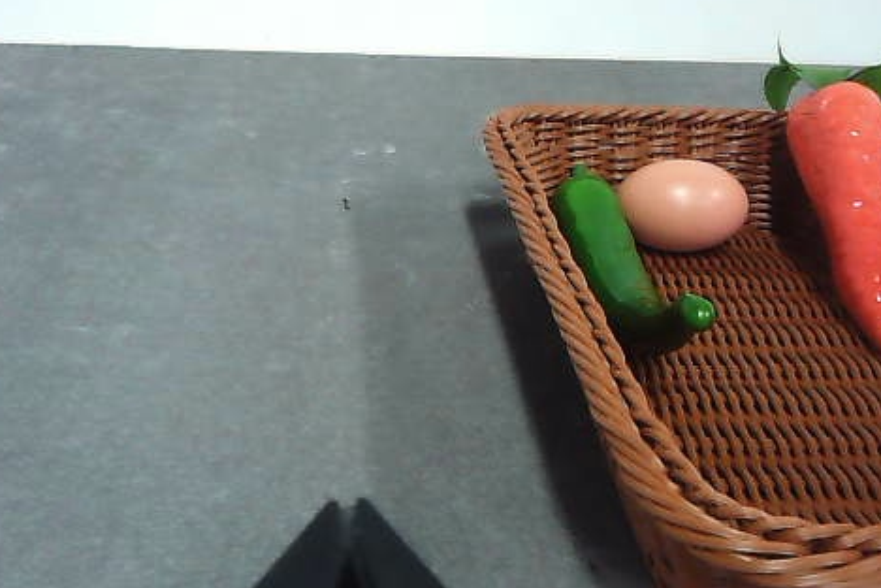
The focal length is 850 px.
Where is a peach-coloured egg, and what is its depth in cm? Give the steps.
Pixel: (682, 204)
Edge pixels: (682, 159), (682, 251)
Size in pixels = 251 - 159 = 92 px
True size ≈ 4.4 cm
Depth = focal length × true size / size in pixels = 850 × 4.4 / 92 = 40.7 cm
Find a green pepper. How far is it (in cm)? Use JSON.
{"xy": [614, 249], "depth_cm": 35.3}
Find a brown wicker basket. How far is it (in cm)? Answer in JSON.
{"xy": [752, 487], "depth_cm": 28.4}
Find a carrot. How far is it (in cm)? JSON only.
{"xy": [855, 204], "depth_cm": 37.2}
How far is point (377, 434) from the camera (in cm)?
31.6
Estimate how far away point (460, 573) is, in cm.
26.4
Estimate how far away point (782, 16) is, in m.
0.715
